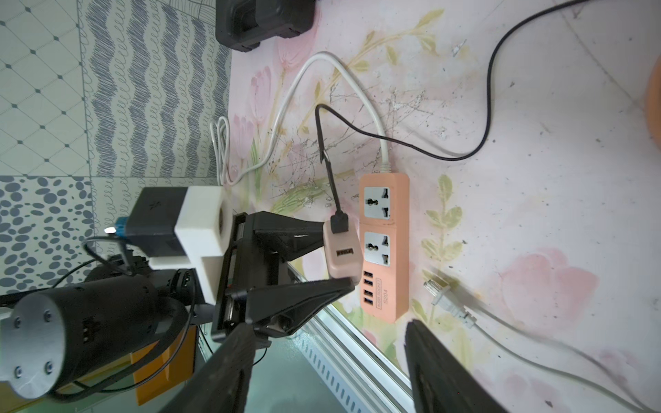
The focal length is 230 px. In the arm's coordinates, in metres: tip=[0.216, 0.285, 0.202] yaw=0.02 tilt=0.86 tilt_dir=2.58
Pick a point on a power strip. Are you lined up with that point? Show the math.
Power strip: pixel (384, 250)
Where the gripper would land if lowered straight down: (461, 252)
Offset right in the picture ~ -0.070 m
Offset up in the picture ~ -0.006 m
Picture right, in the arm's axes = (cos(yaw), sin(yaw)) = (cos(0.02), sin(0.02)) = (1.000, 0.020)
Picture up, in the arm's axes = (-sin(yaw), cos(yaw)) = (-0.020, 1.000)
Move = offset right * picture right + offset up * picture up = -0.070 * (1.000, 0.020) + (-0.006) * (-0.020, 1.000) = (-0.070, -0.007) m
New position = tip + move = (0.216, 0.285) + (-0.070, -0.007) = (0.146, 0.278) m
Length of the move = sqrt((-0.070)**2 + (-0.007)**2) = 0.070 m
Lined up (within 0.02 m)? 0.070 >= 0.02, so no
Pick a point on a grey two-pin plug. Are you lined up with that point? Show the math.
Grey two-pin plug: pixel (443, 298)
Where the gripper would land if lowered straight down: (461, 252)
Offset right in the picture ~ -0.010 m
Offset up in the picture ~ -0.042 m
Picture right, in the arm's axes = (cos(yaw), sin(yaw)) = (cos(0.02), sin(0.02)) = (1.000, 0.020)
Picture up, in the arm's axes = (-sin(yaw), cos(yaw)) = (-0.020, 1.000)
Move = offset right * picture right + offset up * picture up = -0.010 * (1.000, 0.020) + (-0.042) * (-0.020, 1.000) = (-0.009, -0.042) m
New position = tip + move = (0.216, 0.285) + (-0.009, -0.042) = (0.207, 0.243) m
Length of the move = sqrt((-0.009)**2 + (-0.042)**2) = 0.043 m
Lined up (within 0.02 m)? 0.043 >= 0.02, so no
